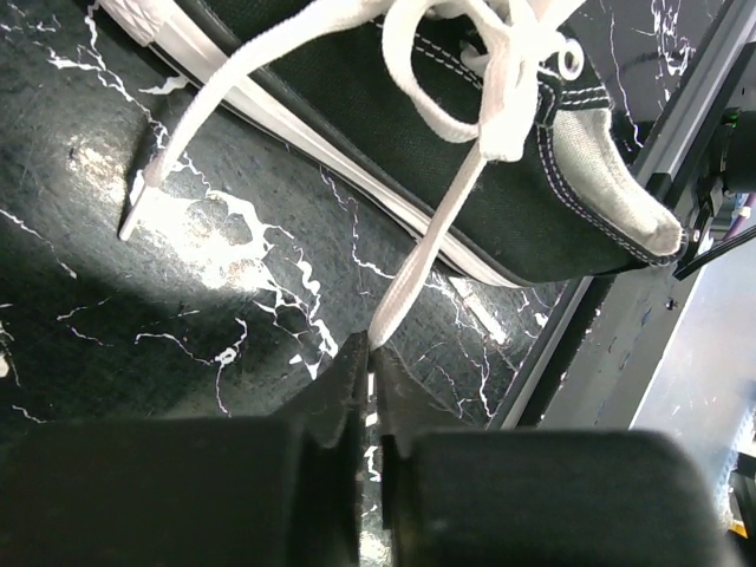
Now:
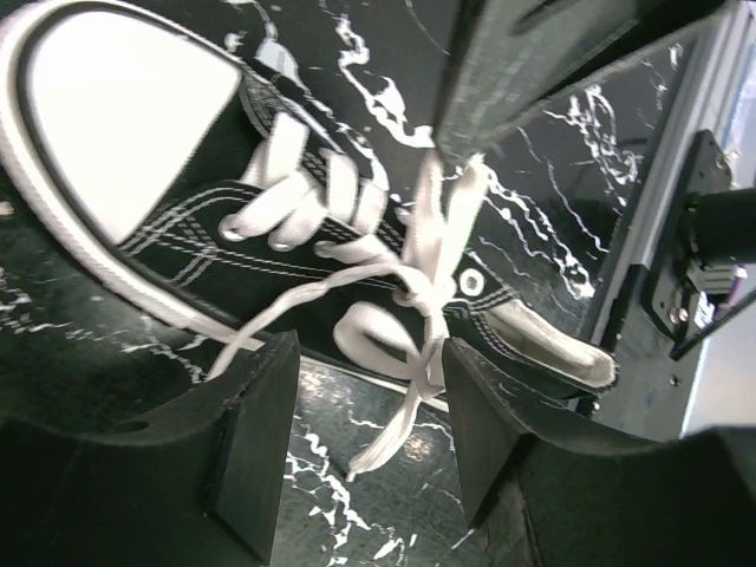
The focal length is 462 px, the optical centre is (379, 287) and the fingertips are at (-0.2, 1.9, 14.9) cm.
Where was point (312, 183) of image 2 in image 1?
out of view
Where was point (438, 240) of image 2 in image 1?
out of view
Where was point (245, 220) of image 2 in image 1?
out of view
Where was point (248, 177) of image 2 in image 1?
out of view
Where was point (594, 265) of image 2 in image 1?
[627, 158]
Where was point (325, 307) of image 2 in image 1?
[372, 43]
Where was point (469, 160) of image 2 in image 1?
out of view
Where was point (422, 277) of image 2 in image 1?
[526, 7]
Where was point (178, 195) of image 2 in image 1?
out of view
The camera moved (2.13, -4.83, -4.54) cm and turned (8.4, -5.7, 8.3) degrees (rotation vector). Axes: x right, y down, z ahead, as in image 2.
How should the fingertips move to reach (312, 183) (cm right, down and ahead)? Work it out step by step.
Match in image 1: out of view, so can't triangulate
Depth ≈ 14.9 cm
Right of the camera = (x - centre x) * depth / focal length = (312 - 379) * 14.9 / 462 = -2.2 cm
Down from the camera = (y - centre y) * depth / focal length = (183 - 287) * 14.9 / 462 = -3.4 cm
Offset = (right, down, depth) - fingertips = (-2.2, -3.4, 14.9) - (-0.2, 1.9, 14.9) = (-2.0, -5.3, 0.0) cm
Would closing now pinch that exact spot? no
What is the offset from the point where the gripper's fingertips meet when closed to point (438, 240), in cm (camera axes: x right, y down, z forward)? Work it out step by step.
Match in image 1: out of view, so can't triangulate
Depth ≈ 14.6 cm
Right of the camera = (x - centre x) * depth / focal length = (438 - 379) * 14.6 / 462 = 1.9 cm
Down from the camera = (y - centre y) * depth / focal length = (240 - 287) * 14.6 / 462 = -1.5 cm
Offset = (right, down, depth) - fingertips = (1.9, -1.5, 14.6) - (-0.2, 1.9, 14.9) = (2.1, -3.4, -0.3) cm
Would closing now pinch that exact spot? no
